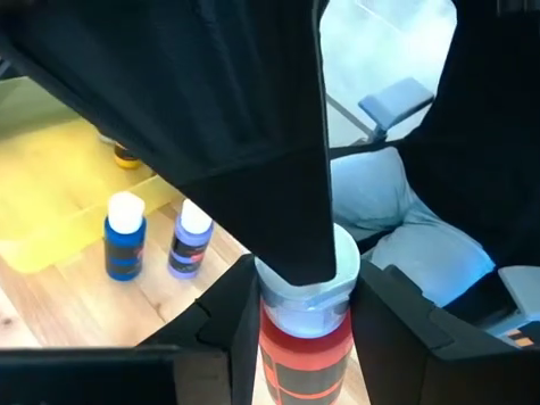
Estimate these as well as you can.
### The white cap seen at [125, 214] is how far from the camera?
29.0 centimetres

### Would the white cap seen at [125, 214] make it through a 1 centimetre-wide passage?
No

